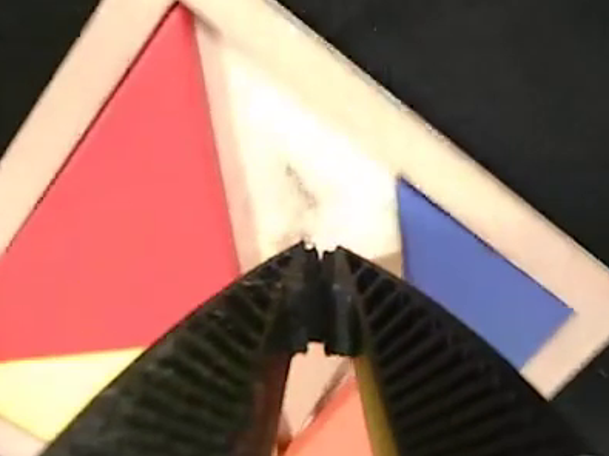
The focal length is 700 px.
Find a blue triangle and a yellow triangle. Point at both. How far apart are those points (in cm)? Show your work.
Blue triangle: at (449, 262), depth ≈ 14.6 cm
Yellow triangle: at (39, 393), depth ≈ 15.5 cm
Offset across the image ≈ 9.4 cm
Depth offset = 15.5 - 14.6 = 0.9 cm
Total distance = sqrt(offset across the image^2 + depth offset^2) = sqrt(9.4^2 + 0.9^2) = 9.4 cm
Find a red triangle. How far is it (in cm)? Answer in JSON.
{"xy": [124, 245], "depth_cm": 14.2}
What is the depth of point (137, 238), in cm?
14.1
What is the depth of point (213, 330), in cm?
10.6
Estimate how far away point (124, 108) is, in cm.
13.2
